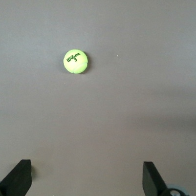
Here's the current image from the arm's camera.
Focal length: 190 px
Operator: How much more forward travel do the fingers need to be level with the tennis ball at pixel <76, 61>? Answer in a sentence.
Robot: Ignoring sideways offset, the tennis ball at pixel <76, 61> is ahead of the fingertips along the gripper's axis by 367 millimetres.
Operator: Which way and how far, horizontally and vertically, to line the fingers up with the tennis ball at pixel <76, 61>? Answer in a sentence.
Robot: The planar move that aligns the end effector with the tennis ball at pixel <76, 61> is 54 millimetres left and 136 millimetres up.
